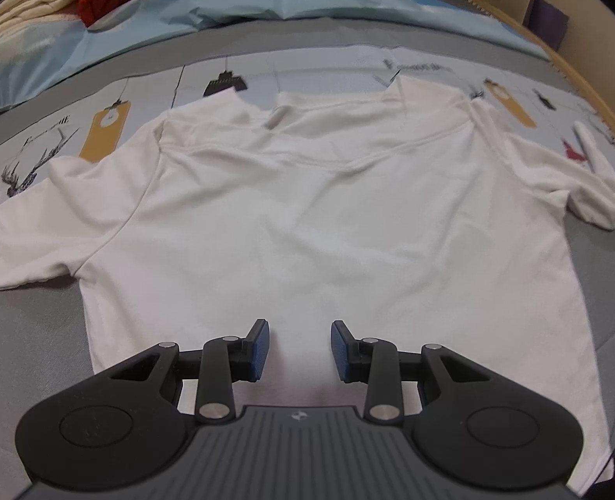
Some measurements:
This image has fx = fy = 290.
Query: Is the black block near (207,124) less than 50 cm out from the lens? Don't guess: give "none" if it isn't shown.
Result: none
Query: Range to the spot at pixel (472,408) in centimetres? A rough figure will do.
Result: 6 cm
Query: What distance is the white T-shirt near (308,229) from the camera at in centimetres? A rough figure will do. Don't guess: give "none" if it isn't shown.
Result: 22 cm
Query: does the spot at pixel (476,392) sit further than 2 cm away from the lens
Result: Yes
